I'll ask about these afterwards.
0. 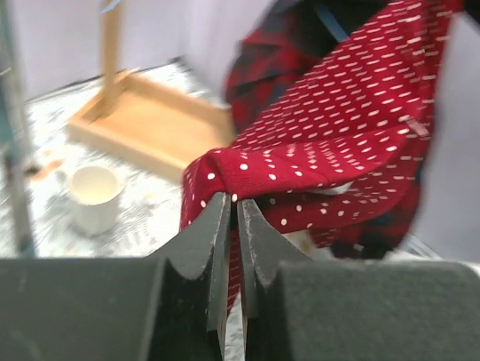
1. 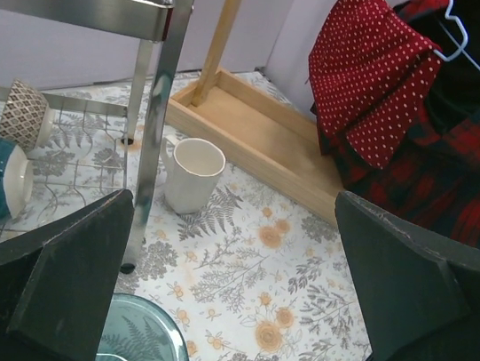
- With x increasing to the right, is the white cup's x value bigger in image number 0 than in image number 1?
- No
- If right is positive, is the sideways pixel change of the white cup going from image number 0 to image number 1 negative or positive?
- Positive
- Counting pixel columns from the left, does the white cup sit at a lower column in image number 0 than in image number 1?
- Yes
